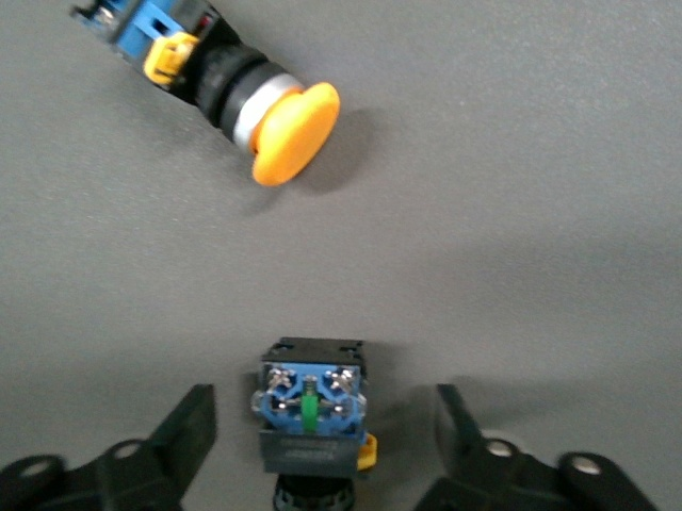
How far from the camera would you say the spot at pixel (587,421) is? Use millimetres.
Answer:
151 mm
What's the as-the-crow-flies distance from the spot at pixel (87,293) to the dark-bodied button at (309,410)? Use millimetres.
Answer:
102 mm
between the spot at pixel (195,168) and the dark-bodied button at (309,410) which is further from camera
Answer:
the spot at pixel (195,168)
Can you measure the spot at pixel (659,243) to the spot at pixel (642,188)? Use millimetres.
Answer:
20 mm
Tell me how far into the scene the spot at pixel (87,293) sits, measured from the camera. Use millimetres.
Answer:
162 mm
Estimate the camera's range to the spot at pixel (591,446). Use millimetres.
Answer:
151 mm
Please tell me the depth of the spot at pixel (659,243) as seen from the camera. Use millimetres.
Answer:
143 mm
